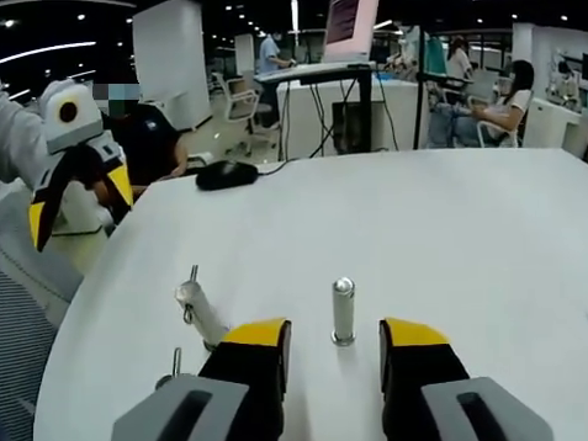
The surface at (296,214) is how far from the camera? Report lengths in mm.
334 mm
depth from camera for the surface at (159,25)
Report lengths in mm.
2855 mm
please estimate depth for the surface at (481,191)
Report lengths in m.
0.330 m
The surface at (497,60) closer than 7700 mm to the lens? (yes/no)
yes
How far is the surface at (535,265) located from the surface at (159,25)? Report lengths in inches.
188.7 in
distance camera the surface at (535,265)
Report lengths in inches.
7.6 in
